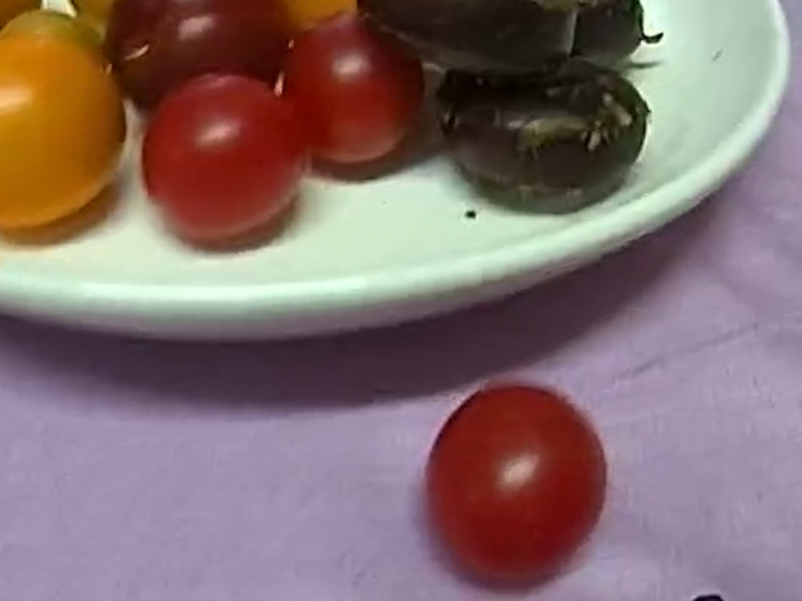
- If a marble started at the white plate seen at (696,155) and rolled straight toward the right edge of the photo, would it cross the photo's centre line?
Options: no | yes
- no
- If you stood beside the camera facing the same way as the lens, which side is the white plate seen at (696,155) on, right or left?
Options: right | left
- right
